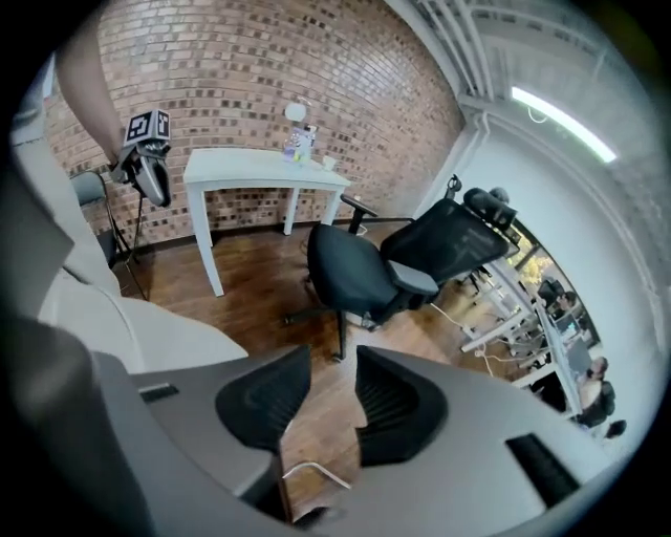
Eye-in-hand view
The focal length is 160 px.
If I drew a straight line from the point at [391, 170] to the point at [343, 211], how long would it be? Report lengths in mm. 851
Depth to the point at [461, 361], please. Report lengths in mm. 1080
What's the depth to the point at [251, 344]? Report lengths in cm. 76.4
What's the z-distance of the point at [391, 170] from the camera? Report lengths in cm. 180.9
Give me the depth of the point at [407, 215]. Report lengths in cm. 296.0
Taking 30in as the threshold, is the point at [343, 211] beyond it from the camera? Yes
